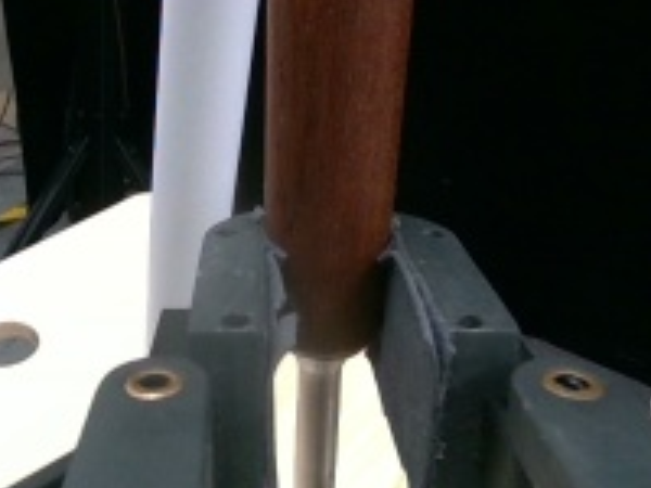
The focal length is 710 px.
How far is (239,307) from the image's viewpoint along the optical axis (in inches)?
3.20

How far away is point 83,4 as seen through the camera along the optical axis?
1.363 metres

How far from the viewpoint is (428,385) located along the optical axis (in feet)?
0.266

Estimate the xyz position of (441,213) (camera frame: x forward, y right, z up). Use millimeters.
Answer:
(1406, 221, 61)

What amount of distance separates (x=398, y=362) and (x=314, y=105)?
0.035 metres

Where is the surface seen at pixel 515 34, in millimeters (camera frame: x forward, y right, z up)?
(1199, 313, 349)

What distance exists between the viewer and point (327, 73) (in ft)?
0.279

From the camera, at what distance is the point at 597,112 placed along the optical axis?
1.195m

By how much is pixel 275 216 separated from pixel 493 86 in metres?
1.223

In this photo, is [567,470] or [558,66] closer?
[567,470]

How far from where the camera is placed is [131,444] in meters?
0.061

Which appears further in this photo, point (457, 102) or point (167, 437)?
point (457, 102)

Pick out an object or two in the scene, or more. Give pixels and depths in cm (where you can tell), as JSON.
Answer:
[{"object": "white pole", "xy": [209, 66]}, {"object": "handle", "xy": [343, 82], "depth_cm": 8.6}]

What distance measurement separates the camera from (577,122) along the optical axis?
1215 mm

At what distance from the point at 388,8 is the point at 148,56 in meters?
1.471

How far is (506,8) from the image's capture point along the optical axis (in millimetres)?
1188

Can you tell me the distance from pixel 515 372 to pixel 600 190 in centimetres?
126.0

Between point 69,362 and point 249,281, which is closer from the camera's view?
point 249,281
